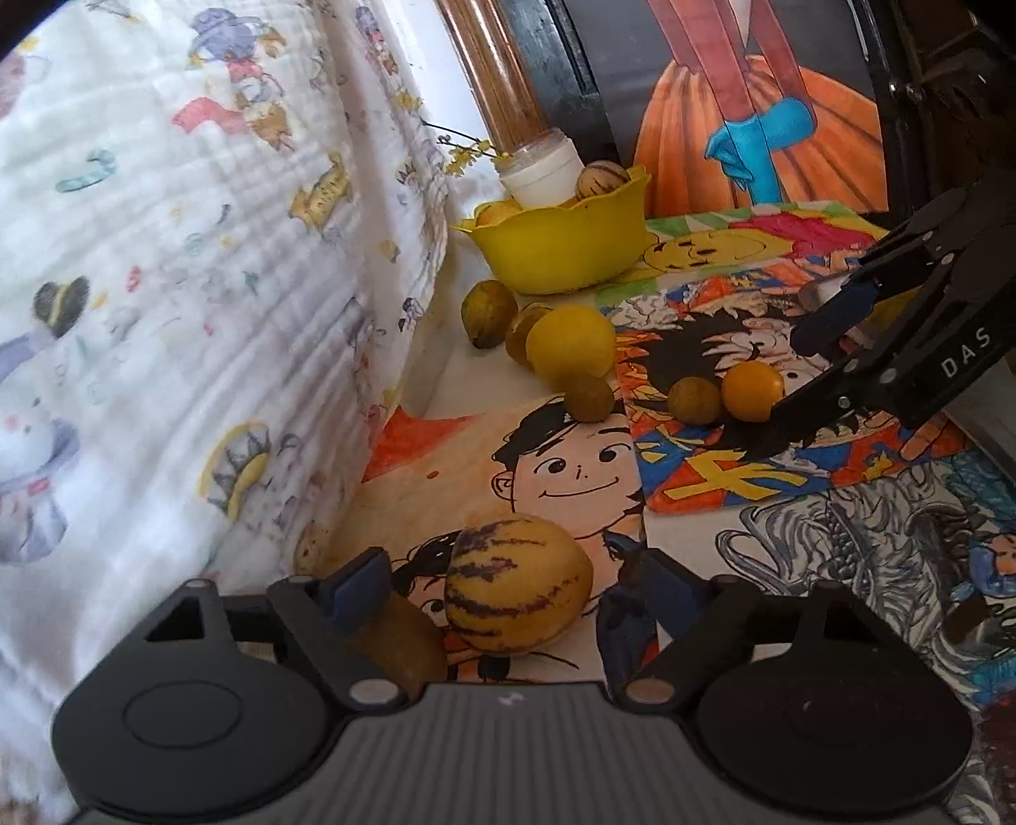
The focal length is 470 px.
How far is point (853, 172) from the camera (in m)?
0.649
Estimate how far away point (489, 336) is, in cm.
40.1
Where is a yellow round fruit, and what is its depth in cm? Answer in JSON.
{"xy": [753, 388], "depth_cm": 21.3}
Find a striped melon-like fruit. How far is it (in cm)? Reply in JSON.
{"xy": [520, 577], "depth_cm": 14.5}
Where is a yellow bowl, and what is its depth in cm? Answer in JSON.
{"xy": [548, 250], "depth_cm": 40.8}
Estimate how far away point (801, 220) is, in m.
0.469
